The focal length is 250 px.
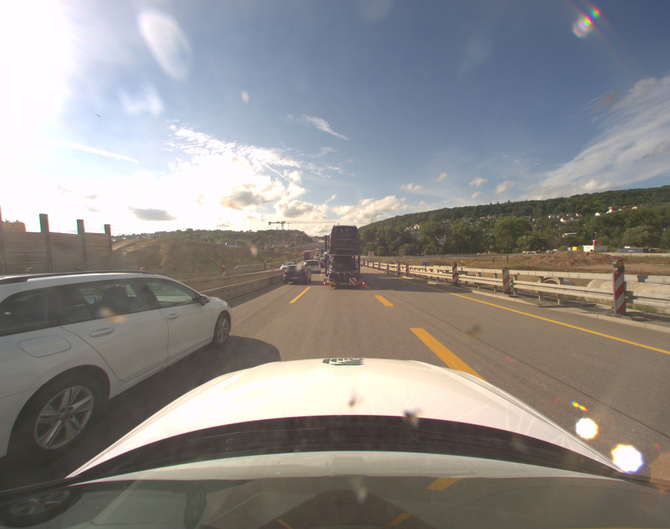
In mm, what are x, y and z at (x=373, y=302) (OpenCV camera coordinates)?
(1299, 1487, 9646)

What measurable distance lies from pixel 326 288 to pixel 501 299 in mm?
8839

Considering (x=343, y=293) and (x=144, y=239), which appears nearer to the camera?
(x=343, y=293)

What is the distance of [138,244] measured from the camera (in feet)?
103

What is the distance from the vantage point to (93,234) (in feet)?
86.2

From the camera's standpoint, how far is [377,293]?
41.2 feet

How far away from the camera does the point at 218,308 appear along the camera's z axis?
179 inches

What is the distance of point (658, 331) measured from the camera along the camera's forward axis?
5.35 m

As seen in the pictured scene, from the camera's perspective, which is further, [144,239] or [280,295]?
[144,239]

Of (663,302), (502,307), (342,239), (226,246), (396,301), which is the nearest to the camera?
(663,302)

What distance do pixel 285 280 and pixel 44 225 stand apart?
74.5 feet

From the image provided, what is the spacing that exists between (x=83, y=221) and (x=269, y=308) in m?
29.3

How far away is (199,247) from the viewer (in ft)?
139

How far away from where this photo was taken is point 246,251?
2620 inches

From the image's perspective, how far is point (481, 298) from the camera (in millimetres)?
10360

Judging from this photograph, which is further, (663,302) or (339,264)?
(339,264)

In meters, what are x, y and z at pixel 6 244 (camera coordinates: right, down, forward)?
(-25.48, -1.38, 19.19)

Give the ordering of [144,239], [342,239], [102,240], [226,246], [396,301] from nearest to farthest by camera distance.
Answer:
[396,301]
[342,239]
[102,240]
[144,239]
[226,246]

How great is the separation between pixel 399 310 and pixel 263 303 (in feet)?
17.5

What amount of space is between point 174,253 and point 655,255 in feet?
366

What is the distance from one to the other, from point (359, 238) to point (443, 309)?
35.0ft

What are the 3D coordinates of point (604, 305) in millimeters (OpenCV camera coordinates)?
(8618, 1378, 8161)

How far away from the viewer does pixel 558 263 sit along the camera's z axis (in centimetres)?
7026
